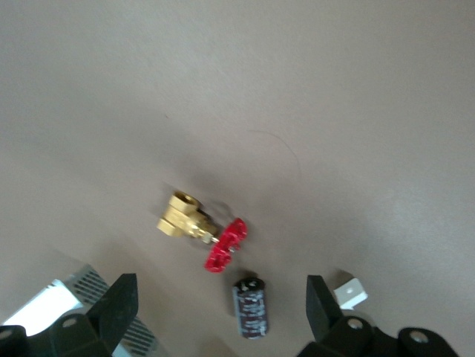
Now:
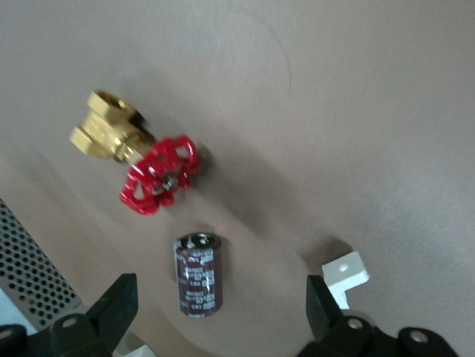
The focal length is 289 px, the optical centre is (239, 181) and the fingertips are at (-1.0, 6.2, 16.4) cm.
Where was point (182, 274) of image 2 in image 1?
[242, 310]
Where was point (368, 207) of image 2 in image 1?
[360, 246]
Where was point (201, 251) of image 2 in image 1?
[254, 292]
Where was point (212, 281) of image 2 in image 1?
[264, 312]
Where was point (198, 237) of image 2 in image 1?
[248, 282]
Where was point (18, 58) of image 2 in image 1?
[110, 172]
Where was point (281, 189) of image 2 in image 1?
[300, 241]
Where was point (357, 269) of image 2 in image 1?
[358, 291]
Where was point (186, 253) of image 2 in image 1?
[244, 294]
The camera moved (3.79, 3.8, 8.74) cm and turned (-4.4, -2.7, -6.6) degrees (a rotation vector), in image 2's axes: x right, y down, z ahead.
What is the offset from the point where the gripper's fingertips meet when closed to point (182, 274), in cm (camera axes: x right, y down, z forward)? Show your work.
In image 1: (242, 310)
Lens distortion: small
Without the rotation = (242, 310) rotated by (4.4, 2.7, 6.6) degrees = (242, 285)
Disparity in x = 242 - 182 = 60 px
Pixels from centre = 242 - 239 = 3 px
Depth = (focal length × move right - pixels from centre × move ahead) / disparity = (289 × 3.79 - 3 × 8.74) / 60 = (1095.31 - 26.22) / 60 = 1069.09 / 60 = 17.8 cm
Right of the camera = (x - centre x) × depth / focal length = (182 - 239) × 17.8 / 289 = -3.5 cm
Down from the camera = (y - centre y) × depth / focal length = (274 - 181) × 17.8 / 289 = 5.7 cm
Offset = (right, down, depth) - fingertips = (-3.5, 5.7, 17.8) - (-1.0, 6.2, 16.4) = (-2.5, -0.5, 1.4) cm
Between the fingers? maybe
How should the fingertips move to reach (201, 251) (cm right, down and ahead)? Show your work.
In image 1: (254, 292)
Lens distortion: small
Without the rotation = (254, 292) rotated by (4.4, 2.7, 6.6) degrees = (256, 269)
Disparity in x = 256 - 201 = 55 px
Pixels from centre = 256 - 239 = 17 px
Depth = (focal length × move right - pixels from centre × move ahead) / disparity = (289 × 3.79 - 17 × 8.74) / 55 = (1095.31 - 148.58) / 55 = 946.73 / 55 = 17.2 cm
Right of the camera = (x - centre x) × depth / focal length = (201 - 239) × 17.2 / 289 = -2.3 cm
Down from the camera = (y - centre y) × depth / focal length = (251 - 181) × 17.2 / 289 = 4.2 cm
Offset = (right, down, depth) - fingertips = (-2.3, 4.2, 17.2) - (-1.0, 6.2, 16.4) = (-1.3, -2.0, 0.8) cm
Between the fingers? no
